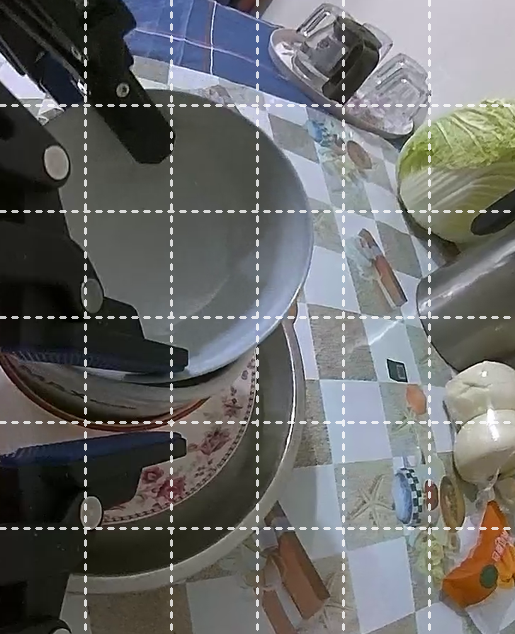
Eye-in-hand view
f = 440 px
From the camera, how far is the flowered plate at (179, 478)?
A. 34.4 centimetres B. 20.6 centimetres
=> B. 20.6 centimetres
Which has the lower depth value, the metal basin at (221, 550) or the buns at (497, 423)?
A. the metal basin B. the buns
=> A. the metal basin
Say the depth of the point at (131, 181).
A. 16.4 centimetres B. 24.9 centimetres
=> A. 16.4 centimetres
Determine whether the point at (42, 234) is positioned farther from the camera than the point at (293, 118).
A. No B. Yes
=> A. No
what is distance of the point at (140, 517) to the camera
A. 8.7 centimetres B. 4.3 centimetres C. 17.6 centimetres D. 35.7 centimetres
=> C. 17.6 centimetres
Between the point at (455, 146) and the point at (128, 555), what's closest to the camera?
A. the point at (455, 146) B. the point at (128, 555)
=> B. the point at (128, 555)
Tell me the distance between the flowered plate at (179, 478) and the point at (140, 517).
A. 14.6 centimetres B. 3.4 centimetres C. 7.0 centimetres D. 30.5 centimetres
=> B. 3.4 centimetres
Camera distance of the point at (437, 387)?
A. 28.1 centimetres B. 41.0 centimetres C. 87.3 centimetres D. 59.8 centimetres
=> B. 41.0 centimetres
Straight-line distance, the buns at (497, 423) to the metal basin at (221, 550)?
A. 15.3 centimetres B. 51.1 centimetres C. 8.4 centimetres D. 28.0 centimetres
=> D. 28.0 centimetres
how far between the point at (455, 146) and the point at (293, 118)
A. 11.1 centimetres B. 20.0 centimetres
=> B. 20.0 centimetres
